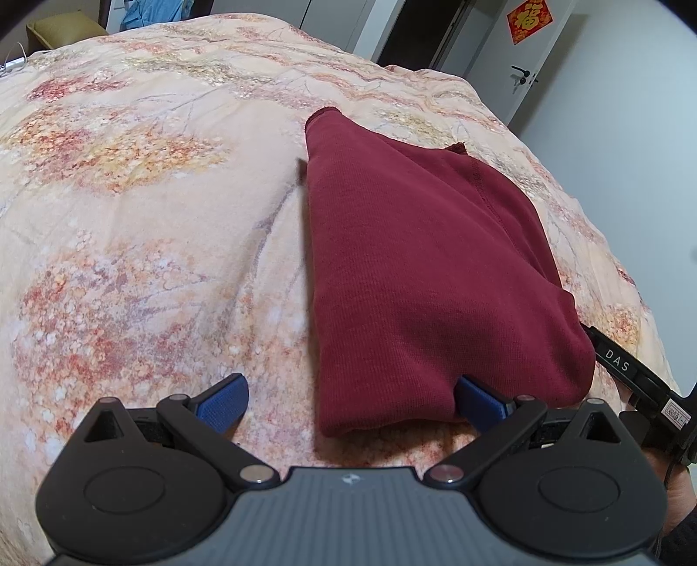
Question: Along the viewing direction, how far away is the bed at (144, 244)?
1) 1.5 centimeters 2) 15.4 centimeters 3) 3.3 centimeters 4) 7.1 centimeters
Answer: 2)

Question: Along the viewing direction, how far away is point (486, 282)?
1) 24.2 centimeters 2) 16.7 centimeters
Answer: 2)

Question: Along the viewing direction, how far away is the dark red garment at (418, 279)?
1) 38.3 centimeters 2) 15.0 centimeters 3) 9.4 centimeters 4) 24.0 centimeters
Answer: 2)

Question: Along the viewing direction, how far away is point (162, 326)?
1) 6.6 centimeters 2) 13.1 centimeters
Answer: 2)

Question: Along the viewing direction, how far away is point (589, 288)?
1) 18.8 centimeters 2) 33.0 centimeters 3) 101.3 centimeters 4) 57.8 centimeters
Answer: 2)

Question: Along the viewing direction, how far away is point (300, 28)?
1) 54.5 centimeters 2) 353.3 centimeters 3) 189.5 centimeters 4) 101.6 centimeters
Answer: 3)

